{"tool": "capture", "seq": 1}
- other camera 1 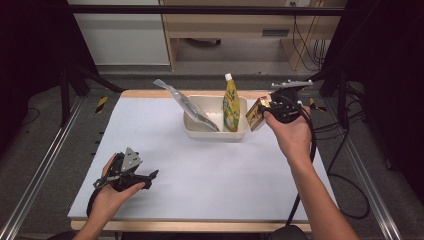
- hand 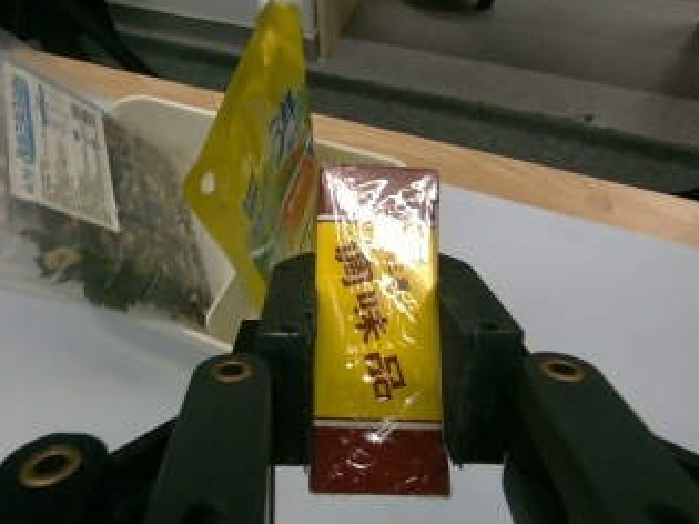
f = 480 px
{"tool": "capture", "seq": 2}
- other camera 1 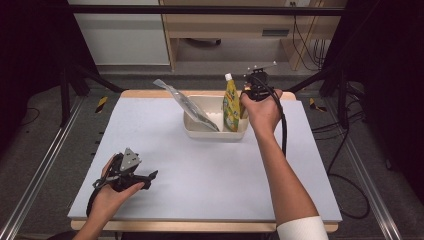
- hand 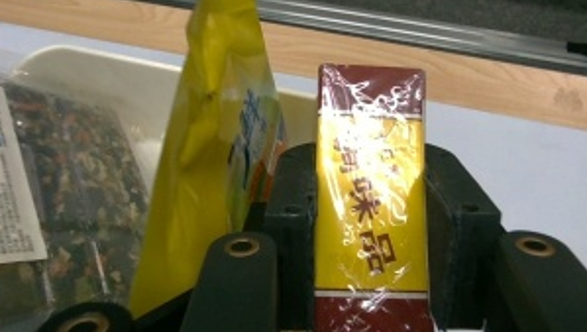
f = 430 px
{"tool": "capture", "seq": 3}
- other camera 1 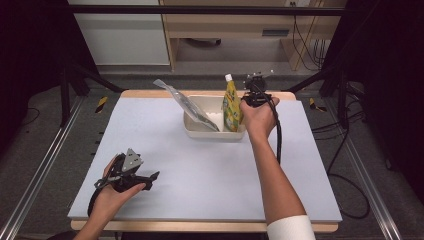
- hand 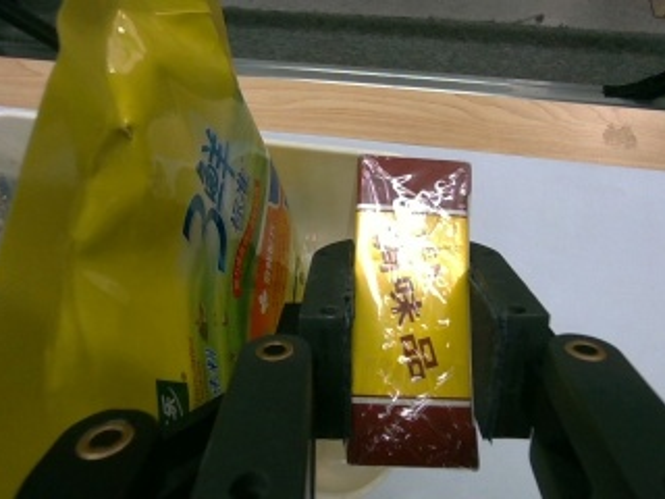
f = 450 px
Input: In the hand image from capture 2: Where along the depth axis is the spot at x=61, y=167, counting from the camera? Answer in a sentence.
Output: The spot at x=61, y=167 sits about 22.7 cm away.
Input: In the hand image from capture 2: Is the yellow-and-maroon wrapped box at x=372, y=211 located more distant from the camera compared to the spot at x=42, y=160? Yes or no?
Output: No
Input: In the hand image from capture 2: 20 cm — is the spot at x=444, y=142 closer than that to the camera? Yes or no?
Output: No
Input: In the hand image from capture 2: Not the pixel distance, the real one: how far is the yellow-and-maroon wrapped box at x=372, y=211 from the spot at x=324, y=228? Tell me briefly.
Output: roughly 1.1 cm
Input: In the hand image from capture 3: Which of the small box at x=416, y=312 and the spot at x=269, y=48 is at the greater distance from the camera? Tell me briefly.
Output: Looks like the spot at x=269, y=48.
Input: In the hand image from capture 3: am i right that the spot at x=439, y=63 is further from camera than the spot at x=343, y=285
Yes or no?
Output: Yes
